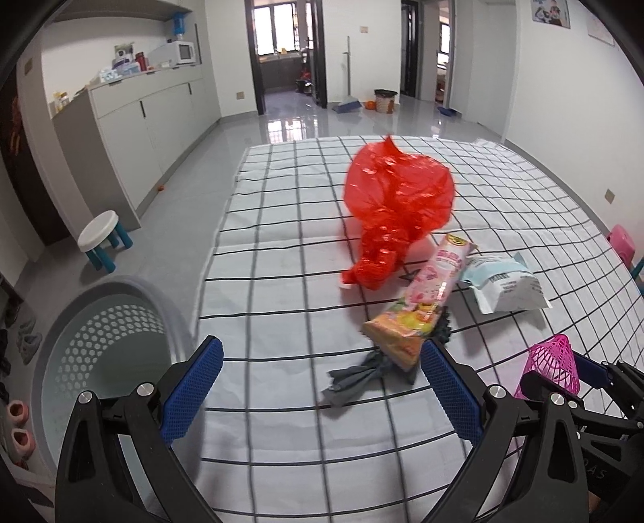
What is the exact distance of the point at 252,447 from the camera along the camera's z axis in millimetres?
126

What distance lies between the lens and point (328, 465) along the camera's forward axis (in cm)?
11.8

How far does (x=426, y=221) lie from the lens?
201 millimetres

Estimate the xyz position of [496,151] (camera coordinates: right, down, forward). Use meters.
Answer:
(0.454, -0.309, 0.472)

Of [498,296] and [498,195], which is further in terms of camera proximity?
[498,195]

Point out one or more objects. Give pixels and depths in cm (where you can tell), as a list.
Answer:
- crumpled red plastic bag (395,201): 20.3 cm
- pale blue band (481,273)
- pale perforated basket (105,342)
- grey floor (180,201): 121.2 cm

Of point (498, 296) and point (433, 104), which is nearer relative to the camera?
point (498, 296)

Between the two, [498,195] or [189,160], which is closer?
[498,195]

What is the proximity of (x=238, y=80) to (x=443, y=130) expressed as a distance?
7.700 feet

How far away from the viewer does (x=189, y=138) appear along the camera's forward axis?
5.474 ft

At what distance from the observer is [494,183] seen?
0.346m

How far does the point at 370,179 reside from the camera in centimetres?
21.0

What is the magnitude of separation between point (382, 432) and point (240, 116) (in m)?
3.210

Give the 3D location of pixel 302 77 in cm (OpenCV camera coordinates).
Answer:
(-36.0, -346.6, 347.2)

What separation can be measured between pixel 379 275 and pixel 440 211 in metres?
0.087

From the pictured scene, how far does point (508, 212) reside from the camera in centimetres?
28.7

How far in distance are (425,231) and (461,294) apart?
6.7cm

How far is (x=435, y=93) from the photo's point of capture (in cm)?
329.4
